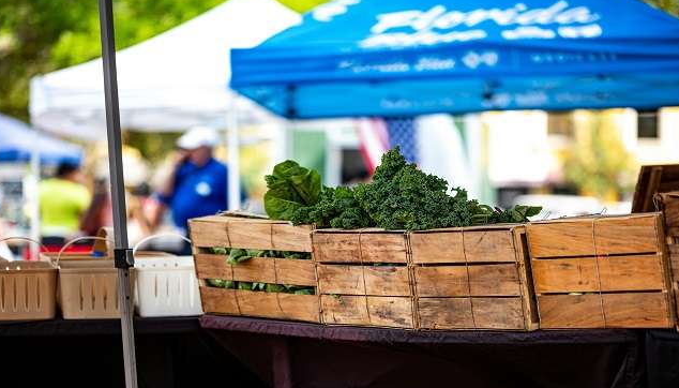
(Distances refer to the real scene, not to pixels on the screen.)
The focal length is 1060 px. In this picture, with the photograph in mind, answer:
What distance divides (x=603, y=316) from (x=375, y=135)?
26.9 feet

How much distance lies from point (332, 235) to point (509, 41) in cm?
222

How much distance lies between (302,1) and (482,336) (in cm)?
1100

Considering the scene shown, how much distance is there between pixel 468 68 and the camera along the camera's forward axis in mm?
6604

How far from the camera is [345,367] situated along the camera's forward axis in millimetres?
4952

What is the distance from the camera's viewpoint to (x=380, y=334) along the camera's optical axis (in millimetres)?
4494

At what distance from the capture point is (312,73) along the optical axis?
661 cm

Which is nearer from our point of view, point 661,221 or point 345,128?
point 661,221

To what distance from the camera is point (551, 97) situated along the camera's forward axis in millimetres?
8507

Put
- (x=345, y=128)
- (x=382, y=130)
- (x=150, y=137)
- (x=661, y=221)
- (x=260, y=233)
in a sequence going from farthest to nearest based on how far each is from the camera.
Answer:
(x=150, y=137) > (x=345, y=128) > (x=382, y=130) > (x=260, y=233) > (x=661, y=221)

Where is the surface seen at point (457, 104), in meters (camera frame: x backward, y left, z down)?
(-8.82, -0.98, -0.74)

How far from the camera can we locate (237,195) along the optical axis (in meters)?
9.94

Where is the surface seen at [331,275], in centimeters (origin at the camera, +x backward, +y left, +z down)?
(-461, 3, 36)

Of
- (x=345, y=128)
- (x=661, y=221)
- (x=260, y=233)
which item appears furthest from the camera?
(x=345, y=128)

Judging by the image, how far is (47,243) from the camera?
8.90m

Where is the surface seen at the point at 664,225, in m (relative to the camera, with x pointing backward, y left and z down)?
(-4.16, -1.27, 0.12)

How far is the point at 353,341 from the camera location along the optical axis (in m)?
4.55

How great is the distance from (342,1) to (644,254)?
379 cm

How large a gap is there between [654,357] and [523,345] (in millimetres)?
506

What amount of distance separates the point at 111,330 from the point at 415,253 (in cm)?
169

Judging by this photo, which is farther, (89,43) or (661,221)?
(89,43)

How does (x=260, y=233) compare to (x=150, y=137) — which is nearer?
(x=260, y=233)

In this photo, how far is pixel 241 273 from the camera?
4.95m
